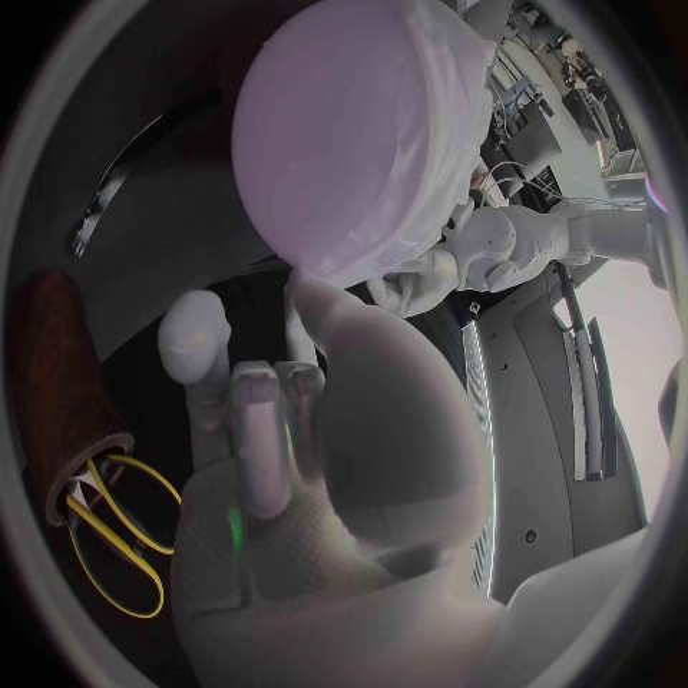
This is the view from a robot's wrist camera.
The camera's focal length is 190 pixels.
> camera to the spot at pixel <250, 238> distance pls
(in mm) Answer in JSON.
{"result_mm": 246}
